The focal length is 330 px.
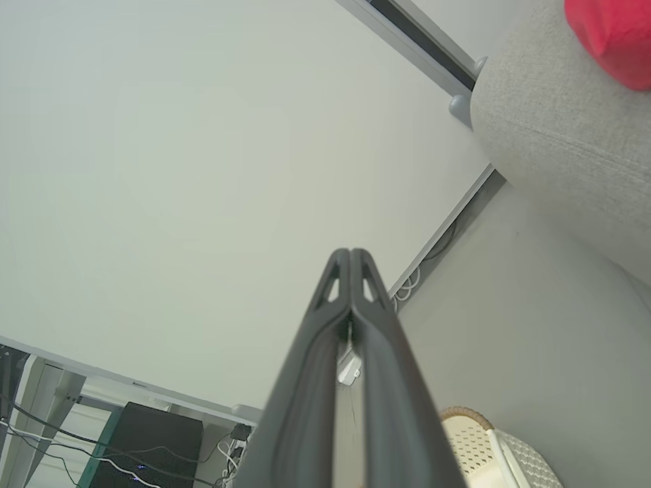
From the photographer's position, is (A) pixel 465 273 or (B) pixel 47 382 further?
(B) pixel 47 382

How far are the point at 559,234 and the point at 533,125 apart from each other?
1.274 ft

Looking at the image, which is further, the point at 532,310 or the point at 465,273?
the point at 465,273

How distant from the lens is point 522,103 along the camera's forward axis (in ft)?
0.92

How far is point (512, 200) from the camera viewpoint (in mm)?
698

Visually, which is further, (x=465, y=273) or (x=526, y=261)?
(x=465, y=273)

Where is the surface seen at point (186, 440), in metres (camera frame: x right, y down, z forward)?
(-0.706, 1.000, 1.726)

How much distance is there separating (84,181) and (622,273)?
2.975ft

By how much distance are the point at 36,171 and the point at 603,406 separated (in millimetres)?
968

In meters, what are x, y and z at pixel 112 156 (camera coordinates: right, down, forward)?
(-0.382, -0.157, 0.618)

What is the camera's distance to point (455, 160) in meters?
0.68

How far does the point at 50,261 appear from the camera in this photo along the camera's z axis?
69.7 centimetres

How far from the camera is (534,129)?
0.27 metres

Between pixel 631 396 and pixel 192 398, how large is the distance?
36.89 inches

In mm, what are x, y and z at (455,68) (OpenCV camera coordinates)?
(247, -337, 608)

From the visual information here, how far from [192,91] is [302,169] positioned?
0.748 feet

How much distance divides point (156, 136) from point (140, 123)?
0.03m

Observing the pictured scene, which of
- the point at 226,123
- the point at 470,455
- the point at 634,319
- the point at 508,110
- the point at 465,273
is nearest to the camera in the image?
the point at 508,110

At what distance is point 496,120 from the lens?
0.33 metres

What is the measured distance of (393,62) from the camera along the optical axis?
1.930 ft

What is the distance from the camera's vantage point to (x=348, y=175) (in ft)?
2.22

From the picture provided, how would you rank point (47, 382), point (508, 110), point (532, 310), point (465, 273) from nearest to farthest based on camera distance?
point (508, 110) → point (532, 310) → point (465, 273) → point (47, 382)

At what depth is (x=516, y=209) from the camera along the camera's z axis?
0.68 meters
